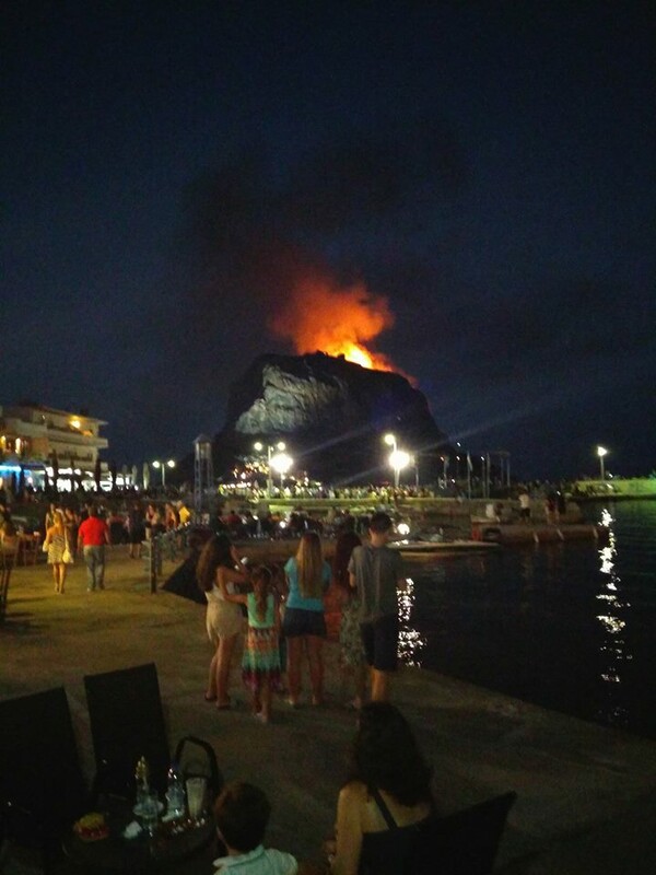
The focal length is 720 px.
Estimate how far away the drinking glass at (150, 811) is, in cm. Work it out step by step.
Edges: (153, 794), (145, 830)
Actual span ~ 18.6 cm
Span in the image = sqrt((153 - 145)**2 + (830 - 794)**2) = 37 px
Depth = focal length * actual span / span in the image = 720 * 18.6 / 37 = 361.9 cm
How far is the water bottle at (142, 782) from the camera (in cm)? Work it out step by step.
Edges: (141, 756), (143, 804)
Actual span ~ 24.4 cm
Span in the image = sqrt((143 - 141)**2 + (804 - 756)**2) = 48 px
Depth = focal length * actual span / span in the image = 720 * 24.4 / 48 = 366.0 cm
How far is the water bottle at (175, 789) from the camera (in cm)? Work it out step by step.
Edges: (174, 765), (174, 820)
Actual span ~ 28.2 cm
Span in the image = 820 - 765 = 55 px
Depth = focal length * actual span / span in the image = 720 * 28.2 / 55 = 369.2 cm
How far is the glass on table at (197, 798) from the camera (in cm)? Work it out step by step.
Edges: (195, 776), (195, 819)
Actual span ~ 21.8 cm
Span in the image = 819 - 776 = 43 px
Depth = focal length * actual span / span in the image = 720 * 21.8 / 43 = 365.0 cm
